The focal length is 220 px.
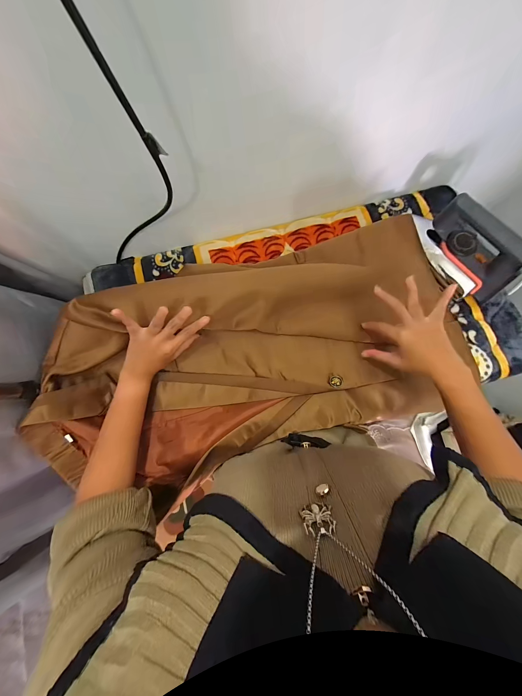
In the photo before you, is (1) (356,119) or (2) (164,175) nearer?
(2) (164,175)

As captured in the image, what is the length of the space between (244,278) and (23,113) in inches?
12.73

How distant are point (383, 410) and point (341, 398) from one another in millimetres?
83

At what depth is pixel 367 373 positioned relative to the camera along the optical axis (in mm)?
393

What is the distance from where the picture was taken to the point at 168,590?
157 mm

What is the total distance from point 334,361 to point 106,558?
0.383 m

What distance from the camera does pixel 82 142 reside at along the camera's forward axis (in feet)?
1.037

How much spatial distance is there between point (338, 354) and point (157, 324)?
0.302 metres

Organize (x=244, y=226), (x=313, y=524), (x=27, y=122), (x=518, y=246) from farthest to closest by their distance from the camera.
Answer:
(x=244, y=226) > (x=518, y=246) > (x=27, y=122) > (x=313, y=524)

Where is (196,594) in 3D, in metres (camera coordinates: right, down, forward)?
(-0.044, 0.168, 0.151)

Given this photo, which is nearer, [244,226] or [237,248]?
[237,248]

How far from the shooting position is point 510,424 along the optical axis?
0.682 m

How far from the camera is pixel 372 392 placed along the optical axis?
38.7 cm

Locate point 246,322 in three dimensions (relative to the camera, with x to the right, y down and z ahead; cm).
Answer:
(-2.6, -4.4, 38.8)

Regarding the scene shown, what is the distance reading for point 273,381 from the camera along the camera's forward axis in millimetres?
391

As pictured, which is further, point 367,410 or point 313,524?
point 367,410

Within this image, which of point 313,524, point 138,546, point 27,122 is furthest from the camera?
point 27,122

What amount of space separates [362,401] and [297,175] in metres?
0.439

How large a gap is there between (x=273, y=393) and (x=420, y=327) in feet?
0.795

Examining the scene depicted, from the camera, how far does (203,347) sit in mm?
409

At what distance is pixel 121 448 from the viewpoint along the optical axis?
0.324m

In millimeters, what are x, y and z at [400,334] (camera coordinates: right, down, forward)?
(205, -20, 326)

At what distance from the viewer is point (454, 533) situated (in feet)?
0.537
